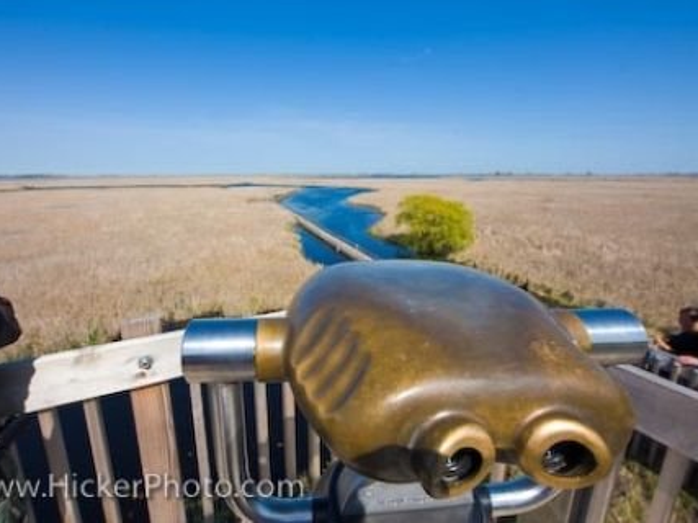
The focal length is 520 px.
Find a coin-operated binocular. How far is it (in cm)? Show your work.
Pixel: (425, 391)
Opposite edges: (187, 378), (628, 401)
Size in the image = √((628 − 187)² + (401 − 378)²) = 442 px
Physical size ≈ 48.7 cm
Distance from the camera = focal length × physical size / size in the image = 520 × 48.7 / 442 = 57.3 cm
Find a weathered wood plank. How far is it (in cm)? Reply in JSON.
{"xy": [79, 375], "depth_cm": 125.0}
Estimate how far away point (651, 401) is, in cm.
117.0
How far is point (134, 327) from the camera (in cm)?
133.7
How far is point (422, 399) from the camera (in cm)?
54.1
